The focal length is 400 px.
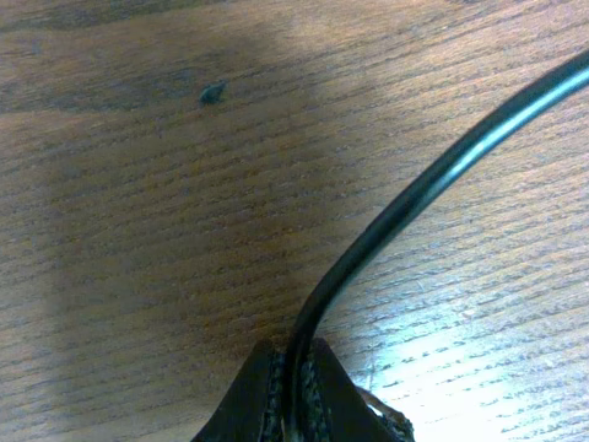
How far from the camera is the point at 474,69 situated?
0.317 feet

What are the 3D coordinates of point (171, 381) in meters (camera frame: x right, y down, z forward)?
(-0.030, 0.039, 0.097)

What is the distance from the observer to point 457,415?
103mm

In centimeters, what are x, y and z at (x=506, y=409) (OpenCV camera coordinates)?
(5.5, 4.9, 10.4)

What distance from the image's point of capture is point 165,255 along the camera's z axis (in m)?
0.10

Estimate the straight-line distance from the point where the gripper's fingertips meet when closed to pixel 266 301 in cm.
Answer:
1.5

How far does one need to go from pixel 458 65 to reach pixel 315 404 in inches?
3.26

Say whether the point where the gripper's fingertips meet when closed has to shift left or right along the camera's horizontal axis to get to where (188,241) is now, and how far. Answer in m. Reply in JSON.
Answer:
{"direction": "left", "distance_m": 0.023}

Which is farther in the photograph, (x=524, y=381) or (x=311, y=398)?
(x=524, y=381)

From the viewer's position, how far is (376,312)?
0.10 metres

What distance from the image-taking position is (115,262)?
9.4 cm

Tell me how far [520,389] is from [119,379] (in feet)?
0.34

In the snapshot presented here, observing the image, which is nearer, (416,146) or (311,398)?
(311,398)

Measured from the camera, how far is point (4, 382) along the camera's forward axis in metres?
0.10

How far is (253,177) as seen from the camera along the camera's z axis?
0.10 m

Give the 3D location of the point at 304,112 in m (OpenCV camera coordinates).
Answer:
(0.002, -0.026, 0.095)

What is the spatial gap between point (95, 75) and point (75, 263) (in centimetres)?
4.4

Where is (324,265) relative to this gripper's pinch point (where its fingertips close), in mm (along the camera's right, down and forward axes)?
(9, -23, 3)

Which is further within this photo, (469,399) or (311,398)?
(469,399)

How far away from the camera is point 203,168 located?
9.4 cm

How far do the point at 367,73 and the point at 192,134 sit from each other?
0.145 ft

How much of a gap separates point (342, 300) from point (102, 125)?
0.232ft

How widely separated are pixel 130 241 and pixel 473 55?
3.69 inches

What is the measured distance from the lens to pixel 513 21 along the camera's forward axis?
96 mm
